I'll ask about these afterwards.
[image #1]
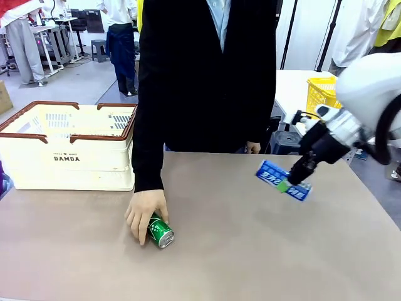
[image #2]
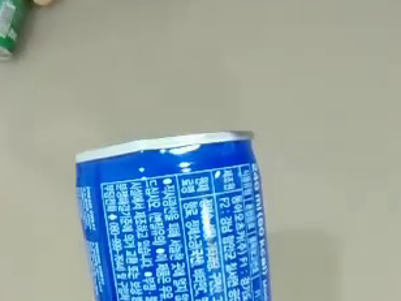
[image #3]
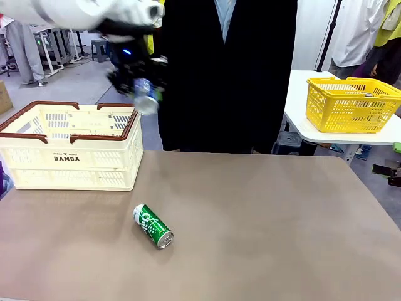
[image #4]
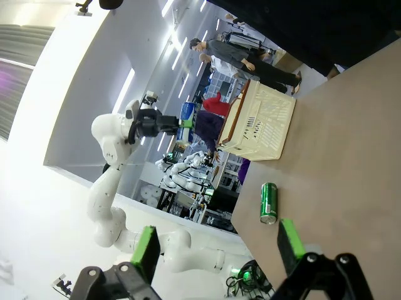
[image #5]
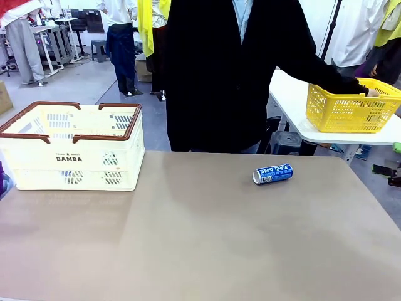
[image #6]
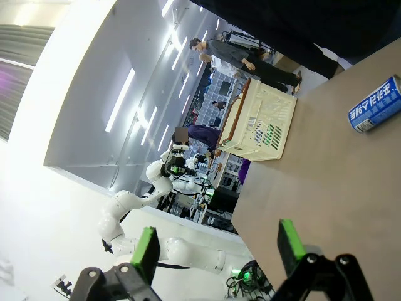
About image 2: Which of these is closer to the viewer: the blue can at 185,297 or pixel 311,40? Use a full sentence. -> Between the blue can at 185,297 and pixel 311,40, the one closer to the camera is the blue can at 185,297.
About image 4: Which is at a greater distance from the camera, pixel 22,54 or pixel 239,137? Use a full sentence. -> Seen from the camera, of pixel 22,54 and pixel 239,137 the further one is pixel 22,54.
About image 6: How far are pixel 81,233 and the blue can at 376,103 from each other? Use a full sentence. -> The real-world distance between pixel 81,233 and the blue can at 376,103 is approximately 1594 mm.
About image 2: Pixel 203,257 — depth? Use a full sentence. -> The depth at pixel 203,257 is 103 mm.
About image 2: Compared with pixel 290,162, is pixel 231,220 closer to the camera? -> Yes
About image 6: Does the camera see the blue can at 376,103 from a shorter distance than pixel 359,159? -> Yes
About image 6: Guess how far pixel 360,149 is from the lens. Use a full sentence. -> Pixel 360,149 lies at roughly 378 mm from the camera.
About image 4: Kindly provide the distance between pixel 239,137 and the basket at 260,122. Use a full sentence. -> The vector from pixel 239,137 to the basket at 260,122 has a length of 94 mm.
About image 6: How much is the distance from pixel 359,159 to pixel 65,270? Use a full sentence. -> The straight-line distance between pixel 359,159 and pixel 65,270 is 1735 mm.
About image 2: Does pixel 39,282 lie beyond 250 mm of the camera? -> Yes
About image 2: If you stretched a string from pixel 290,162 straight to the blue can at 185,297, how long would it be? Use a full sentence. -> A string stretched from pixel 290,162 to the blue can at 185,297 would measure 203 mm.
